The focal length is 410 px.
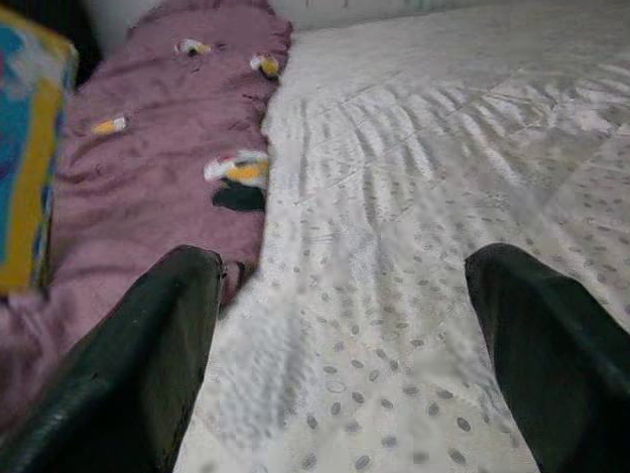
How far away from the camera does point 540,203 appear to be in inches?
14.53

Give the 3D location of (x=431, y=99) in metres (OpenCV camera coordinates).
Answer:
(0.177, -0.208, 0.624)

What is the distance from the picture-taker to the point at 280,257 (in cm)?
35.9

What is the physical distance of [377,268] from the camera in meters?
0.329

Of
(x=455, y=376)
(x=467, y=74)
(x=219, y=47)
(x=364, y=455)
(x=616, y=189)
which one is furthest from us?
(x=219, y=47)

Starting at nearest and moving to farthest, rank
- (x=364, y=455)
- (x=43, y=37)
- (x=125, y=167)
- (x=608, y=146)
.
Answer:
(x=364, y=455) < (x=43, y=37) < (x=608, y=146) < (x=125, y=167)

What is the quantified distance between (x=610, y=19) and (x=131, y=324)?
3.738 feet

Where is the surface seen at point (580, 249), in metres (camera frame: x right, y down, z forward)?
(0.201, 0.010, 0.312)

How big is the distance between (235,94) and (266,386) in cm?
56.8

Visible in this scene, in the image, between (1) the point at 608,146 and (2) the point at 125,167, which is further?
(2) the point at 125,167

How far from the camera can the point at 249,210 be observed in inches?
15.89

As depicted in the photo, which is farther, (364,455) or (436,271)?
(436,271)

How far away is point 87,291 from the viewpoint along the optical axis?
0.911 feet

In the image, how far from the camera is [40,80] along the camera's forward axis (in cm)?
29.5

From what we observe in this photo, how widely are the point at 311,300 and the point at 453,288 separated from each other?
4.06 inches

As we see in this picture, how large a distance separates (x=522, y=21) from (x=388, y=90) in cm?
53.7

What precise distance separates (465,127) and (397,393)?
1.299ft

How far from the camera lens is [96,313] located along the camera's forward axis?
273 mm

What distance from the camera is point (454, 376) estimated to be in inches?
9.46

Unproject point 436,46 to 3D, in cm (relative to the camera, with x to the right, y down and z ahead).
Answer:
(26.4, -41.0, 88.9)

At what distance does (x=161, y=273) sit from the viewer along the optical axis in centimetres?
7.8

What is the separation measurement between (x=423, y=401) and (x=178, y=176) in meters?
0.352
